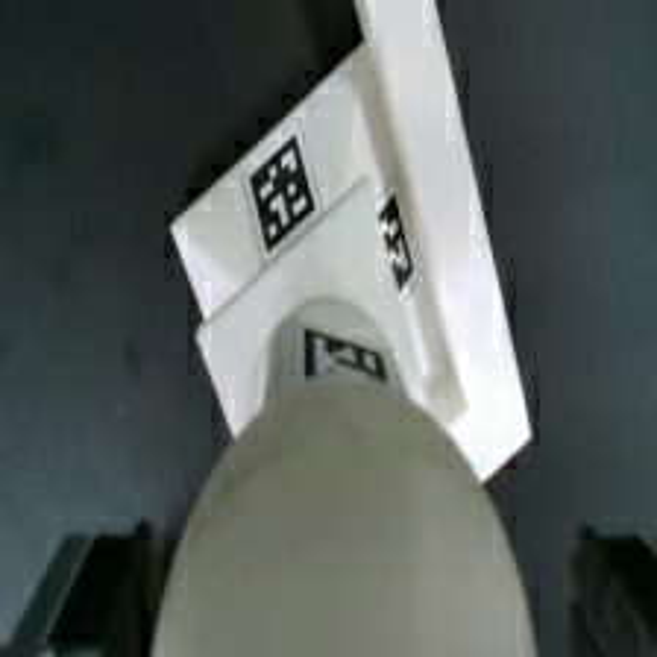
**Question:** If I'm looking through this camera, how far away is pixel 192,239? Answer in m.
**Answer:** About 0.179 meters.

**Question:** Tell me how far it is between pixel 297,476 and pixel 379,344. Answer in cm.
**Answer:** About 5.9 centimeters.

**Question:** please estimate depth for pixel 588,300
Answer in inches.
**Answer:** About 8.2 inches.

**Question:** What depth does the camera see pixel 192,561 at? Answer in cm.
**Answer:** About 6.6 centimeters.

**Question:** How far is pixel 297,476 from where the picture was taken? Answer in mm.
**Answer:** About 63 millimeters.

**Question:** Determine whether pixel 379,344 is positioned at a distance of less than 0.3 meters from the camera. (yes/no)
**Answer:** Yes.

